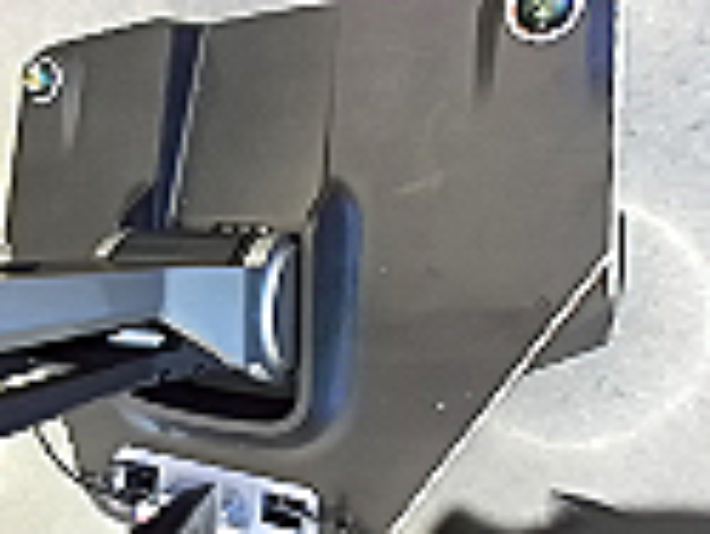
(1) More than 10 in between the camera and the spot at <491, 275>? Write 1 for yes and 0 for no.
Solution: 1
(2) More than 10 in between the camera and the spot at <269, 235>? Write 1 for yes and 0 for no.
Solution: 1
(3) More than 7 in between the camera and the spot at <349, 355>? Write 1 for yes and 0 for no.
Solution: 1
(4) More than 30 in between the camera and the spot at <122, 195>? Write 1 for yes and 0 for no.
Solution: 0
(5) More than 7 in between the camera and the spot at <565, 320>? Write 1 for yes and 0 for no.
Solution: 1
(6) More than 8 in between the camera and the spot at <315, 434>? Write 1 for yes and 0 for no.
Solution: 1
